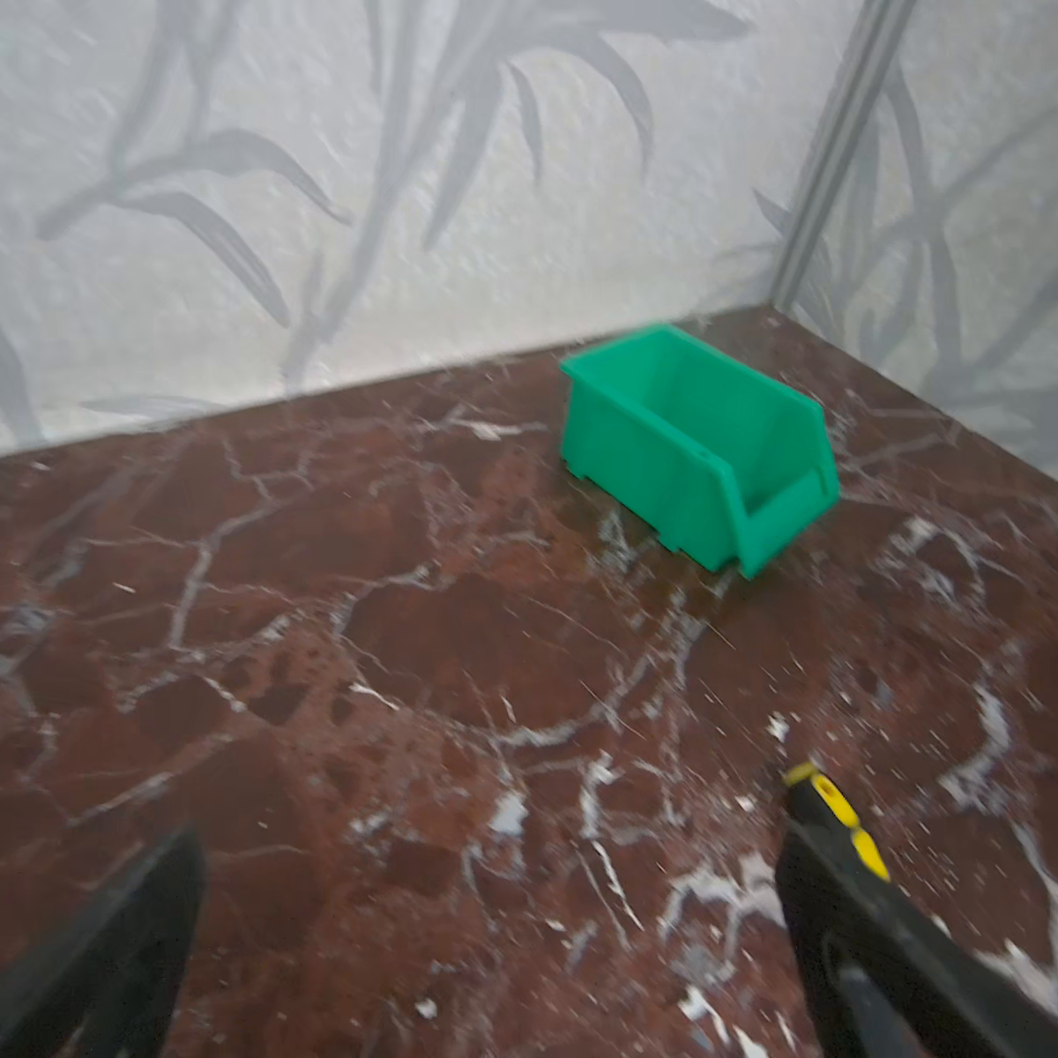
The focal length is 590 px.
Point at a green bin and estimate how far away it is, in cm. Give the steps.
Location: (672, 443)
Endpoints: (572, 385), (819, 515)
Apparent size = √((819 − 572)² + (515 − 385)²) = 279 px
Actual size ≈ 18.9 cm
Depth = focal length × actual size ÷ apparent size = 590 × 18.9 ÷ 279 = 40.0 cm
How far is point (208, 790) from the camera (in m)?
0.280
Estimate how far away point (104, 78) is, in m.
0.368
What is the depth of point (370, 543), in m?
0.397
